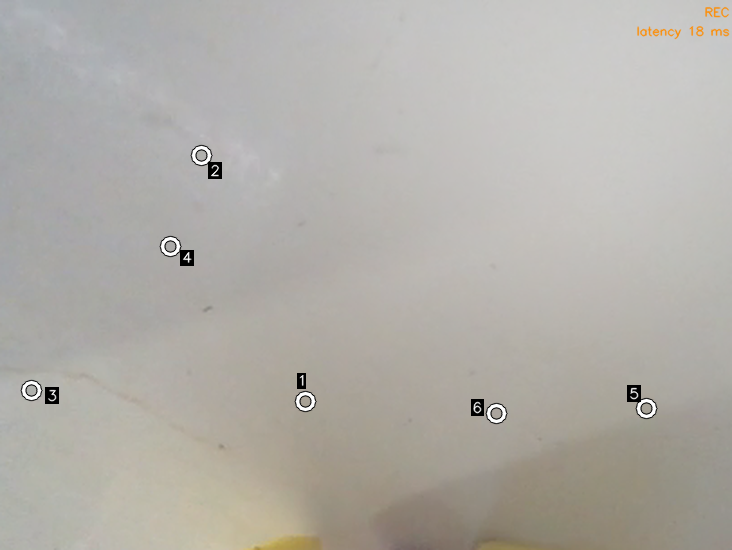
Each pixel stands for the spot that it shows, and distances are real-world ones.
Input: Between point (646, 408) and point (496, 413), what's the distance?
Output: 0.6 inches
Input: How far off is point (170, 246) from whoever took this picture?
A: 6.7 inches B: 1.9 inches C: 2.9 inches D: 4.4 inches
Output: C
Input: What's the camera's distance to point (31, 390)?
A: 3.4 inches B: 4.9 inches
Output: A
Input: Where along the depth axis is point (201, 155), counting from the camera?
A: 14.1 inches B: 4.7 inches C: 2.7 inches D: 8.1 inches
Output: C
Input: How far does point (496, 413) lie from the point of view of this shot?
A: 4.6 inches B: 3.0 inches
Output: B
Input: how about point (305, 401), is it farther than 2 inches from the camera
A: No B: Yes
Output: B
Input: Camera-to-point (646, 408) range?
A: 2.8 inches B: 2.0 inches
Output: A
